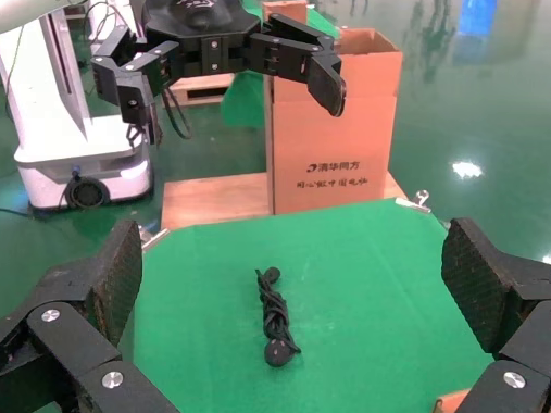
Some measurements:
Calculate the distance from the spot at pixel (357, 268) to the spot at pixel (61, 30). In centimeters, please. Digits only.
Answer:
151.8
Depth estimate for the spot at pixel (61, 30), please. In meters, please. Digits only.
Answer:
1.746
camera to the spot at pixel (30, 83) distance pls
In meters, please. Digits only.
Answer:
1.728
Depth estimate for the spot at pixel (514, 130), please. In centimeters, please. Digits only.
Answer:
224.4
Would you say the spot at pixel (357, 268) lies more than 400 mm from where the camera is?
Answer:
yep
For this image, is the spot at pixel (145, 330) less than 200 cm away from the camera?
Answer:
yep
